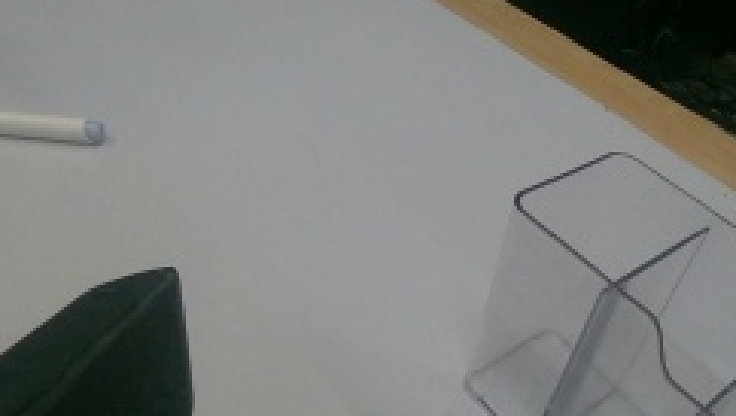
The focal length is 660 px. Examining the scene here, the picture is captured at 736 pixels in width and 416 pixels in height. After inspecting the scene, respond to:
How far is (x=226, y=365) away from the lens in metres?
0.275

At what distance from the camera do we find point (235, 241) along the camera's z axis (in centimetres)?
33.4

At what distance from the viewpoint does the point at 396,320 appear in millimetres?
303

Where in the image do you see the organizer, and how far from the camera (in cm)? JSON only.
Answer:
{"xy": [637, 375], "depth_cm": 18.9}

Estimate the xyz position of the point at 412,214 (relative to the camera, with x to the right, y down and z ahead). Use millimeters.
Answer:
(25, 4, 362)

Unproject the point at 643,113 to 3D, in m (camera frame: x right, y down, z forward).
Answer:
(0.215, -0.073, 0.506)

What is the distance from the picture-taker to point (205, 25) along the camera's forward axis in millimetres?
510

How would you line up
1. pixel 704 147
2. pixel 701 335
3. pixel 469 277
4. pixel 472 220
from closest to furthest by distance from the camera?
pixel 701 335 → pixel 469 277 → pixel 472 220 → pixel 704 147

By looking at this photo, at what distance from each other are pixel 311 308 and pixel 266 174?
103 millimetres

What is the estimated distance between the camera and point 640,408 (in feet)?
0.631

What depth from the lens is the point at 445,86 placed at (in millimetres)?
473

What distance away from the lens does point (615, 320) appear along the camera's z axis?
191 millimetres

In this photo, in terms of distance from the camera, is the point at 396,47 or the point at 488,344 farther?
the point at 396,47

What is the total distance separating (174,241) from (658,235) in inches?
8.72

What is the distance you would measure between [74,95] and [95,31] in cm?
8.7

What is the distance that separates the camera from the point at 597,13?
1891mm

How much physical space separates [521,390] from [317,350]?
91mm

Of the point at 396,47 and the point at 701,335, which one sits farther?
the point at 396,47
